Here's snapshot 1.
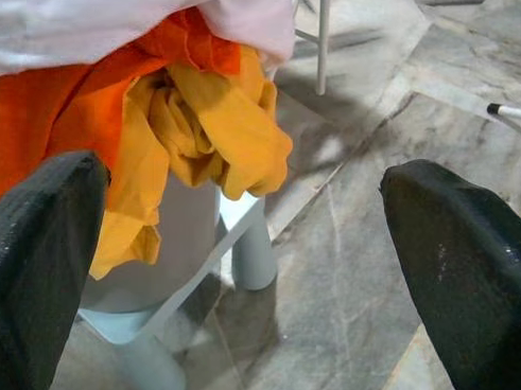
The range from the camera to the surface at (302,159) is 1.031 m.
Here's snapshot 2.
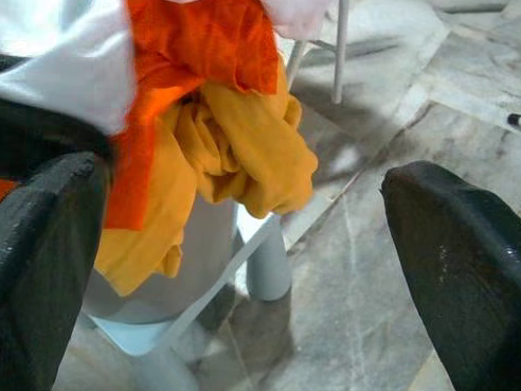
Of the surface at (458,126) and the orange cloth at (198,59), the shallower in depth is the orange cloth at (198,59).
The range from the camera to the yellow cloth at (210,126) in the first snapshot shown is 0.259 m.
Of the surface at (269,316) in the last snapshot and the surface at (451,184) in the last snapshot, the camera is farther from the surface at (269,316) in the last snapshot.
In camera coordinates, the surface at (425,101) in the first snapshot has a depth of 1.164 m.
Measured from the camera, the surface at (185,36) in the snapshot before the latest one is 0.229 m away.
